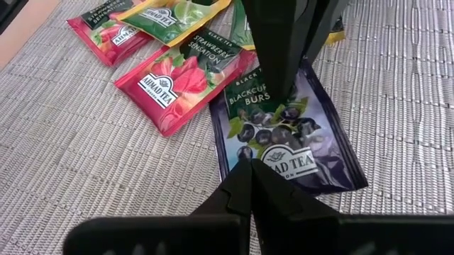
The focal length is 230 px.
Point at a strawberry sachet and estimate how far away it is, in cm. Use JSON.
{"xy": [180, 78], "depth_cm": 14.9}
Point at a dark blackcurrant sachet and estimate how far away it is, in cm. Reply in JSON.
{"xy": [286, 132], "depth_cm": 10.3}
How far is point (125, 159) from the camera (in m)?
0.132
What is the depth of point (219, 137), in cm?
11.9
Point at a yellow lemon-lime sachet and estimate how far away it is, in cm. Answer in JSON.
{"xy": [167, 18], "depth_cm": 17.4}
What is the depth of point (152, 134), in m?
0.136
